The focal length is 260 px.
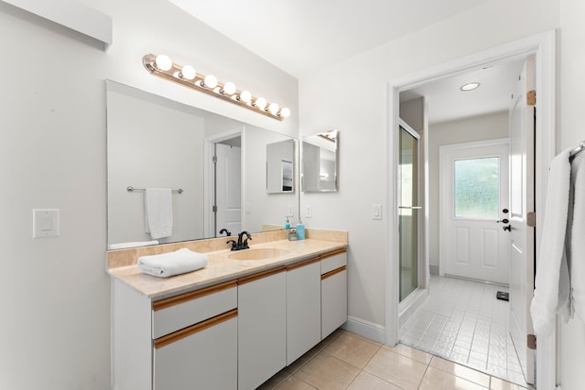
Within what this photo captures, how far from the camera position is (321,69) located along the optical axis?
248 centimetres

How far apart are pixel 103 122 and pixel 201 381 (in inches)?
55.9

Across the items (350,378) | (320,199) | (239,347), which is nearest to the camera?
(239,347)

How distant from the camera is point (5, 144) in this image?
1.16 metres

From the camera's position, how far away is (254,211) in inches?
88.5

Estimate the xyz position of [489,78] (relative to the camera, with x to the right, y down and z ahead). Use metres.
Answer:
(1.95, -1.15, 2.53)

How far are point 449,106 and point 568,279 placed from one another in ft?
9.69

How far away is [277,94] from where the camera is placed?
2.46m

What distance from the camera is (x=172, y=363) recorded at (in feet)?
3.60

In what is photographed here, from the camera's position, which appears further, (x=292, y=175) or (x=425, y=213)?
(x=425, y=213)

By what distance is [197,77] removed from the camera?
1803mm

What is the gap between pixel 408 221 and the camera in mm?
2851

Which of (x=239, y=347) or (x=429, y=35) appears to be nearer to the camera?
(x=239, y=347)

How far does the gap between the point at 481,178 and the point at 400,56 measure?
2619 mm

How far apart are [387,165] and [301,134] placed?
99cm

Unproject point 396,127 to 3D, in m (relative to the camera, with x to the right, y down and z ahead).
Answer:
(0.84, -0.54, 2.06)

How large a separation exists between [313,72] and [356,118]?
72 centimetres

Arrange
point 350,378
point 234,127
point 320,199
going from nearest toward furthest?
point 350,378, point 234,127, point 320,199

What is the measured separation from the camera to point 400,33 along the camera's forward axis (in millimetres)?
1958

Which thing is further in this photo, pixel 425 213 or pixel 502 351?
pixel 425 213

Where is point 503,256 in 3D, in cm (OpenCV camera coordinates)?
(286, 83, 345)

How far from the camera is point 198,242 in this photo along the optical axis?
1807 mm

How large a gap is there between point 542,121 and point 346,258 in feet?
5.19
